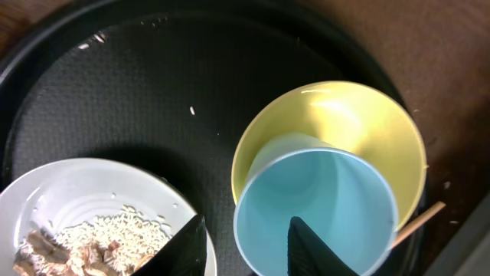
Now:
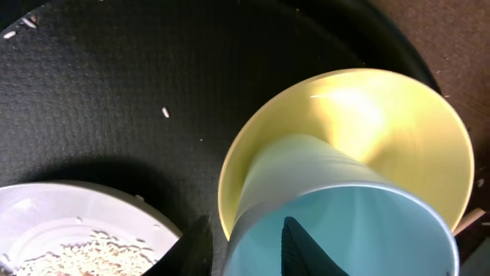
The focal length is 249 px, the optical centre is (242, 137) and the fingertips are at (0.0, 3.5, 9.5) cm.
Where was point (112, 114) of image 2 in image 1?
[150, 110]
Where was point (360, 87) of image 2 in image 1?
[343, 97]
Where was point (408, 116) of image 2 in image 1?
[379, 122]
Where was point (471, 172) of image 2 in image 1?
[422, 163]
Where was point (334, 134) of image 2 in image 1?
[324, 134]
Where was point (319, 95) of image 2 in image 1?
[313, 103]
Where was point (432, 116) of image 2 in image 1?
[395, 121]
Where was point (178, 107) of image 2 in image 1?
[202, 107]
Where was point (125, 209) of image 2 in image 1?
[152, 187]
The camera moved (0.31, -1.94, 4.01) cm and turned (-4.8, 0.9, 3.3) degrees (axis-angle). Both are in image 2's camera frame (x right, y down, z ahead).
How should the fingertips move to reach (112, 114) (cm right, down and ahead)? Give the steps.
In image 1: (150, 110)
Lens distortion: small
Without the rotation = (150, 110) rotated by (4.8, -0.9, -3.3) degrees = (142, 94)
Disparity in x = 142 - 112 = 30 px
Pixels from centre = 142 - 242 = -100 px
Depth = (focal length * move right - pixels from centre * move ahead) / disparity = (249 * 0.31 - (-100) * 4.01) / 30 = (77.19 - (-401)) / 30 = 478.19 / 30 = 15.9 cm
Right of the camera = (x - centre x) * depth / focal length = (112 - 242) * 15.9 / 249 = -8.3 cm
Down from the camera = (y - centre y) * depth / focal length = (114 - 137) * 15.9 / 249 = -1.5 cm
Offset = (right, down, depth) - fingertips = (-8.3, -1.5, 15.9) - (0.0, 3.5, 9.5) = (-8.3, -5.0, 6.4) cm
If I closed now, would that point be between the fingertips? no
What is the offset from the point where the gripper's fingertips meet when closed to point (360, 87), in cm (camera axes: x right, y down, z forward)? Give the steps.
In image 1: (343, 97)
Lens distortion: small
Without the rotation = (343, 97) rotated by (4.8, -0.9, -3.3) degrees = (337, 70)
Disparity in x = 337 - 360 = -23 px
Pixels from centre = 337 - 242 = 95 px
Depth = (focal length * move right - pixels from centre * move ahead) / disparity = (249 * 0.31 - 95 * 4.01) / (-23) = (77.19 - 380.95) / (-23) = -303.76 / (-23) = 13.2 cm
Right of the camera = (x - centre x) * depth / focal length = (360 - 242) * 13.2 / 249 = 6.3 cm
Down from the camera = (y - centre y) * depth / focal length = (87 - 137) * 13.2 / 249 = -2.7 cm
Offset = (right, down, depth) - fingertips = (6.3, -2.7, 13.2) - (0.0, 3.5, 9.5) = (6.3, -6.2, 3.7) cm
If I closed now, would that point be between the fingertips? no
